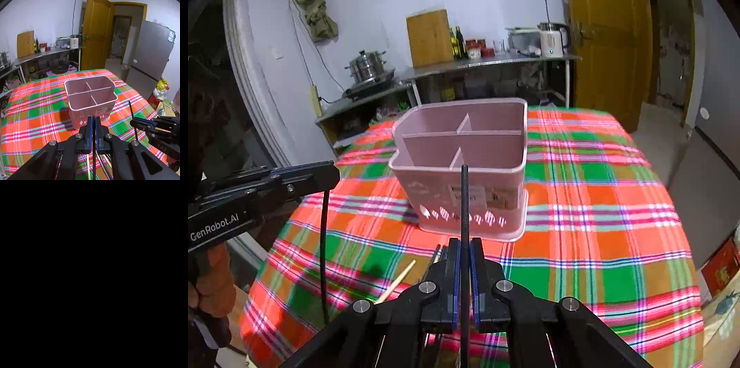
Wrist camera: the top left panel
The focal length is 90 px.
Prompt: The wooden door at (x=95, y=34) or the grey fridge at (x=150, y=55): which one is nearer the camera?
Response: The grey fridge

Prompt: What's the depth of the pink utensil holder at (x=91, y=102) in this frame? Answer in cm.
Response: 26.6 centimeters

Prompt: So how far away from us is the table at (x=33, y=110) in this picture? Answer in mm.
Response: 300 millimeters

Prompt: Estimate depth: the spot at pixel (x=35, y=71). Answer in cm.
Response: 128.8 centimeters

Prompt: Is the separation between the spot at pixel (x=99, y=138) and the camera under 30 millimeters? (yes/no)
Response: No

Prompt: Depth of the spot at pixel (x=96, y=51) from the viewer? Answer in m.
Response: 1.766 meters

